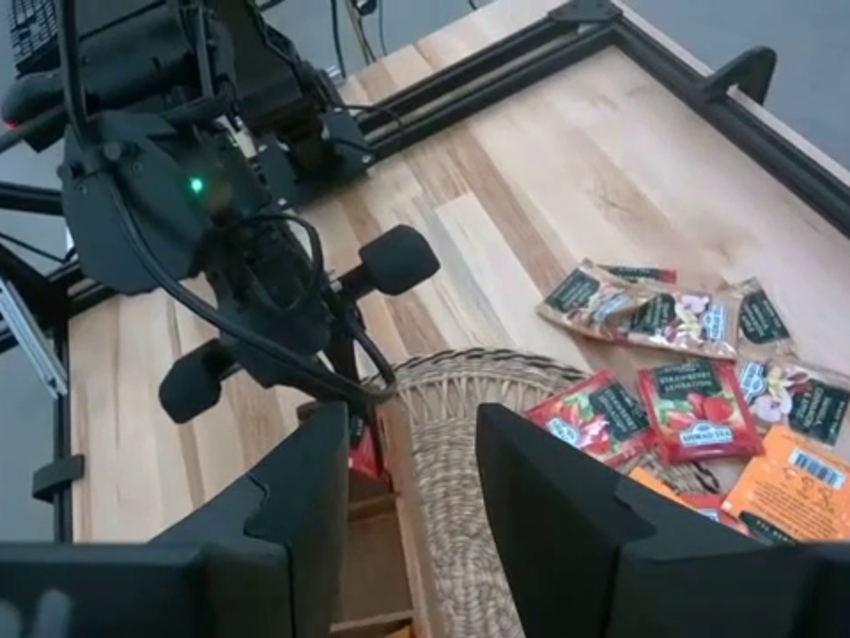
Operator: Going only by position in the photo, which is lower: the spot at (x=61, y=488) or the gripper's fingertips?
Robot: the spot at (x=61, y=488)
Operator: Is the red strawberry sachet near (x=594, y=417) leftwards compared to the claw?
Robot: no
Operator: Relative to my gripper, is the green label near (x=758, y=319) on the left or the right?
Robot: right
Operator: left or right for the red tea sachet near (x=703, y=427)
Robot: right
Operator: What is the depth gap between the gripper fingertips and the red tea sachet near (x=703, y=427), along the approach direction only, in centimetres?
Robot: roughly 26.1 centimetres
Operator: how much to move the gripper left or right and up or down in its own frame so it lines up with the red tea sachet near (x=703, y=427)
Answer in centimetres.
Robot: right 23.6 centimetres, then down 15.9 centimetres
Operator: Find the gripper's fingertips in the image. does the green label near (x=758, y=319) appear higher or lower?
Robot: higher
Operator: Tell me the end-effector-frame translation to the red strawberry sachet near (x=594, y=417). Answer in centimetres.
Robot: right 16.9 centimetres, then down 16.6 centimetres, then forward 28.9 centimetres
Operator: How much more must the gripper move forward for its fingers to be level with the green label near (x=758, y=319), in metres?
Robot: roughly 0.318 metres
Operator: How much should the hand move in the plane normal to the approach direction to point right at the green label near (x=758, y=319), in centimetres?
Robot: right 29.8 centimetres, then down 9.7 centimetres
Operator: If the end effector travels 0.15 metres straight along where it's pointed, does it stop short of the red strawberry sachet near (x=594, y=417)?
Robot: yes
